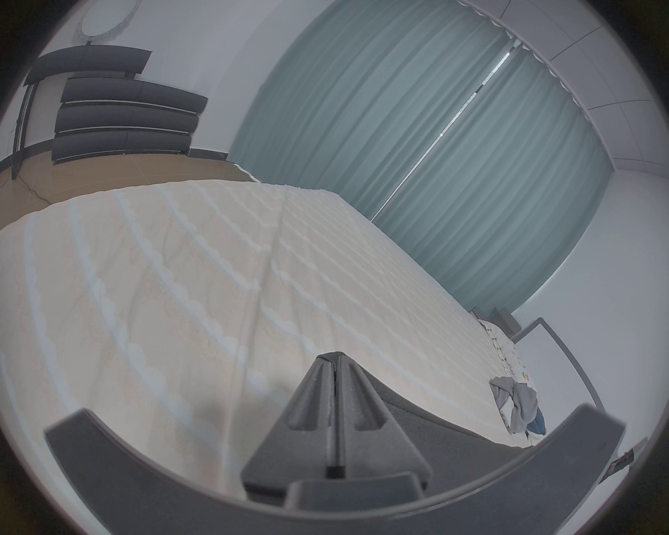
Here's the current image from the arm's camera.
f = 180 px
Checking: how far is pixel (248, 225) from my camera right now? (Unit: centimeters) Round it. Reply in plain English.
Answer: 33 cm from the camera.
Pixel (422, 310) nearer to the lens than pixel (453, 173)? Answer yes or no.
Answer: yes
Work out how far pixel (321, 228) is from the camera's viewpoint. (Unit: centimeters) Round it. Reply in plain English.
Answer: About 54 cm from the camera.
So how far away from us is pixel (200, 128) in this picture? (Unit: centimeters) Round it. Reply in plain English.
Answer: I'd estimate 117 cm.
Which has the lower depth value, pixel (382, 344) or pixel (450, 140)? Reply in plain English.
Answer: Should be pixel (382, 344).
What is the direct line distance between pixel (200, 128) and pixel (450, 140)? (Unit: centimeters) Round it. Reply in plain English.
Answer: They're about 214 cm apart.
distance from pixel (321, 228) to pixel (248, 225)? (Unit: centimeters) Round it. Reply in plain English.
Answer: About 25 cm.
